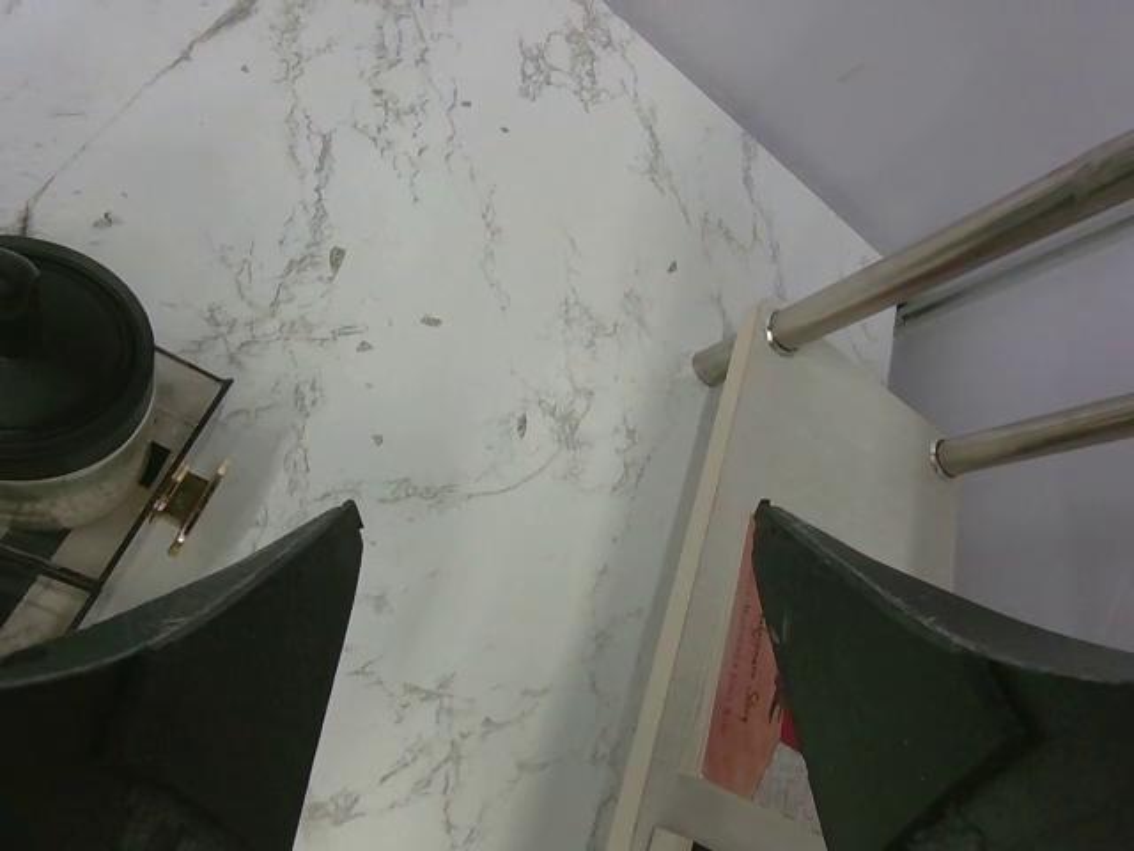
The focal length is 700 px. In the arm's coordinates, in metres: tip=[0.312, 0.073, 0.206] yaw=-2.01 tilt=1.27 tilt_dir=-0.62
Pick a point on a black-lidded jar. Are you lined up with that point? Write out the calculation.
Black-lidded jar: at (77, 335)
Going straight down, the gripper lands at: (337, 606)
Gap right in the image ≈ -0.102 m
Gap up in the image ≈ 0.055 m
Image right, in the arm's axes = (cos(yaw), sin(yaw)) = (cos(-2.01), sin(-2.01)) = (-0.425, -0.905)
Image up, in the arm's axes = (-sin(yaw), cos(yaw)) = (0.905, -0.425)
Move = gap right · image right + gap up · image up = -0.102 · (-0.425, -0.905) + 0.055 · (0.905, -0.425) = (0.093, 0.069) m
New position = tip + move = (0.312, 0.073) + (0.093, 0.069) = (0.405, 0.142) m
Length of the move = √(0.093² + 0.069²) = 0.116 m
Lined up (within 0.02 m)? 0.116 ≥ 0.02, so no
